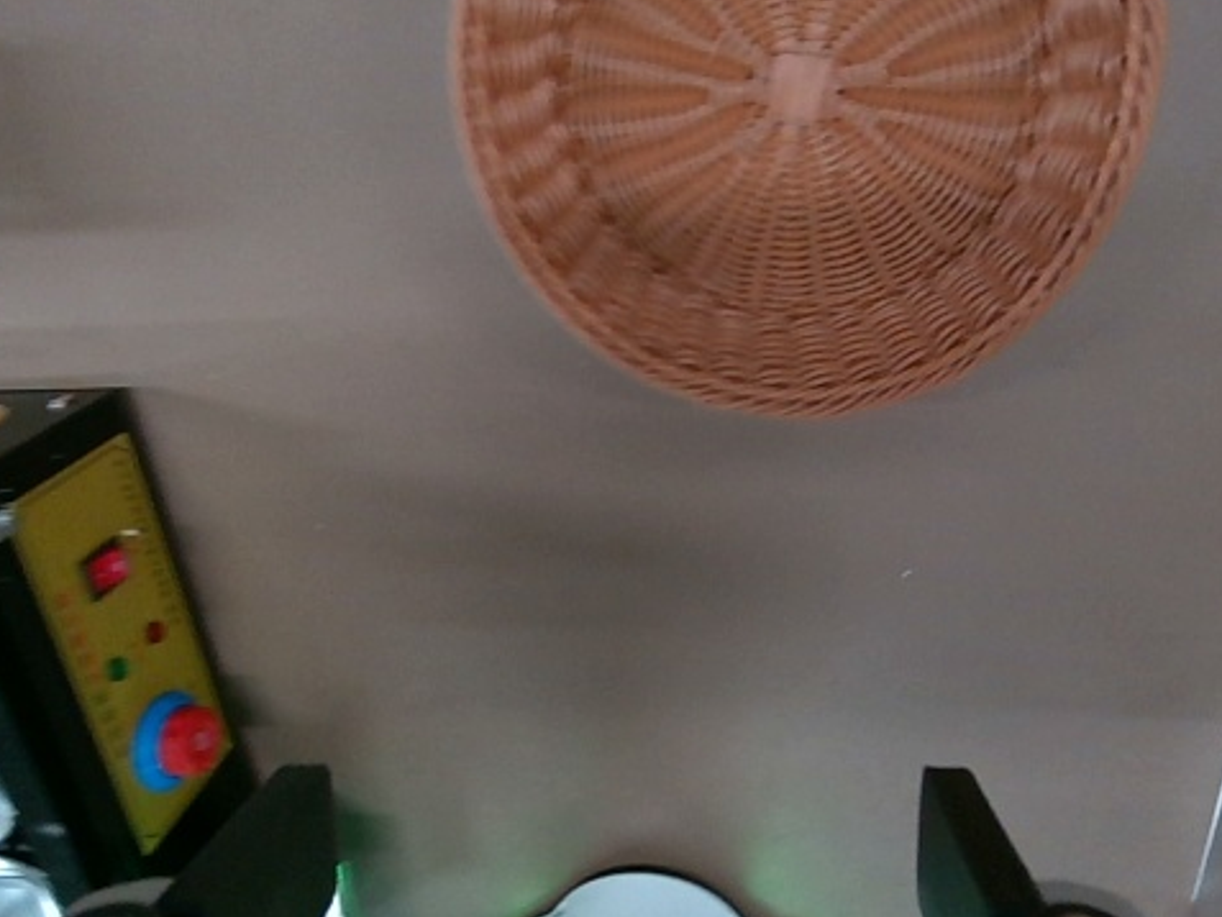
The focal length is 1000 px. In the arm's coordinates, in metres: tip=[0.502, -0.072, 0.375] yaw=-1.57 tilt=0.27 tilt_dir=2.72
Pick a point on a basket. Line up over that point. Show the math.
Basket: pixel (805, 106)
Spot straight below the gripper: (761, 280)
Offset right in the image ≈ 0.019 m
Offset up in the image ≈ 0.081 m
Image right, in the arm's axes = (cos(yaw), sin(yaw)) = (cos(-1.57), sin(-1.57)) = (0.001, -1.000)
Image up, in the arm's axes = (-sin(yaw), cos(yaw)) = (1.000, 0.001)
Move = offset right × image right + offset up × image up = 0.019 × (0.001, -1.000) + 0.081 × (1.000, 0.001) = (0.081, -0.019) m
New position = tip + move = (0.502, -0.072) + (0.081, -0.019) = (0.583, -0.091) m
Distance to move = √(0.081² + (-0.019)²) = 0.083 m
Lined up before the move (within 0.02 m)? 0.083 ≥ 0.02, so no
